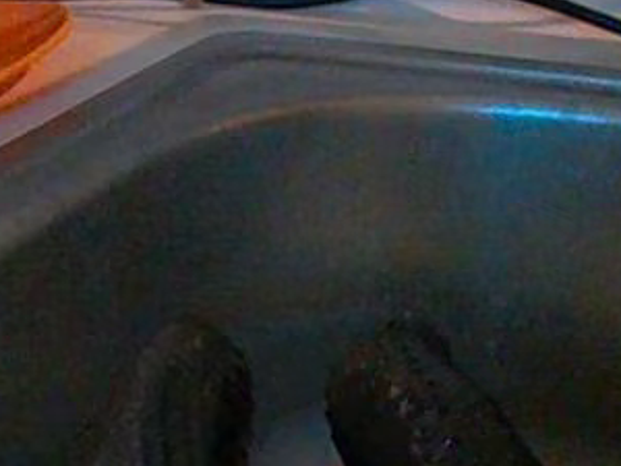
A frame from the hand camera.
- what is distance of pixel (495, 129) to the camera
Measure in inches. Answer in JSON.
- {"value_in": 11.9}
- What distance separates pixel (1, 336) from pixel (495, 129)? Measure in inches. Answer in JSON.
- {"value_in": 7.3}
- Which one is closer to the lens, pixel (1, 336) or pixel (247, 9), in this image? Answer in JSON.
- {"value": "pixel (1, 336)"}
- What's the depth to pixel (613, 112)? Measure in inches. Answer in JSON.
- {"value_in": 11.6}
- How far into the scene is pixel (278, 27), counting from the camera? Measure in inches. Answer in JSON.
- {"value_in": 14.6}
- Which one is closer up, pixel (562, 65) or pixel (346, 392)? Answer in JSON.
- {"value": "pixel (346, 392)"}
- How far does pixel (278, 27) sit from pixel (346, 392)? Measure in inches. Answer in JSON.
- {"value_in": 11.9}
